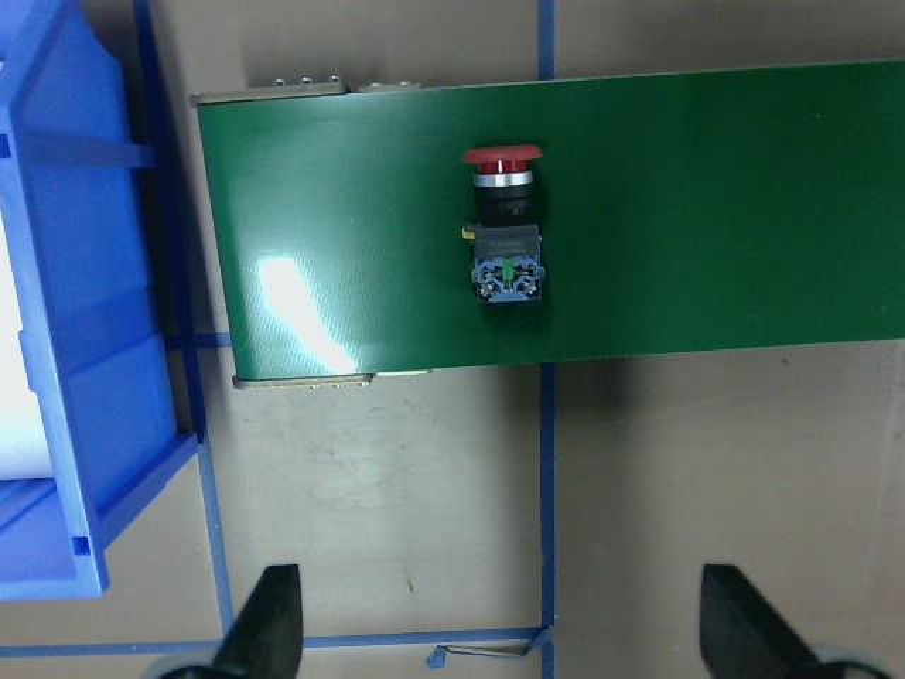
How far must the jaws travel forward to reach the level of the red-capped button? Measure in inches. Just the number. 7.5
